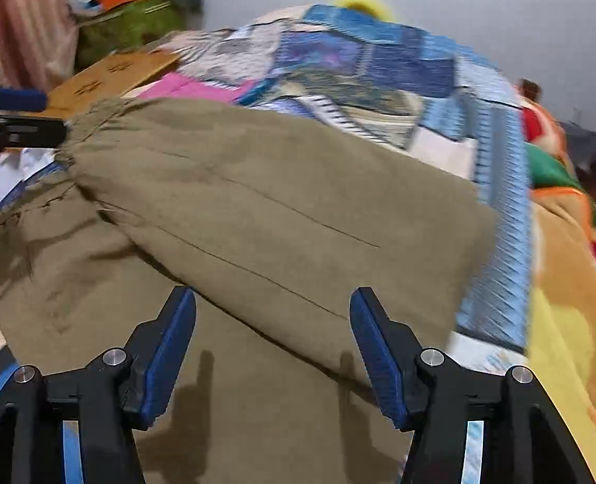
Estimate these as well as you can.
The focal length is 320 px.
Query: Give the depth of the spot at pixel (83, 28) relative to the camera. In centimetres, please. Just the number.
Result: 114
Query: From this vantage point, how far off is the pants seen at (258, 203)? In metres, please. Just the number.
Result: 0.20
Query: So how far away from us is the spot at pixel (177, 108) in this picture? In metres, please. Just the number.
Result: 0.25
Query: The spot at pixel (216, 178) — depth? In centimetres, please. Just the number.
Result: 21
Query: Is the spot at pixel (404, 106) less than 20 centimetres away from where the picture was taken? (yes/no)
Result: no
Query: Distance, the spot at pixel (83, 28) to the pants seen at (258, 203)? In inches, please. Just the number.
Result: 71
